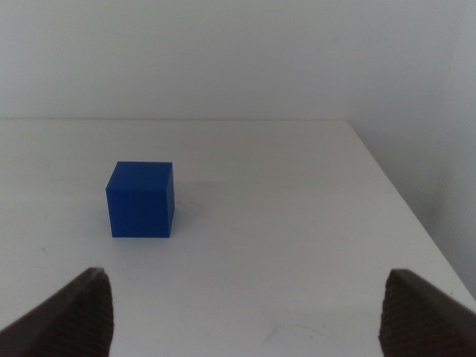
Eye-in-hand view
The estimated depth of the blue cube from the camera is 382 mm.
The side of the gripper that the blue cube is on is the left.
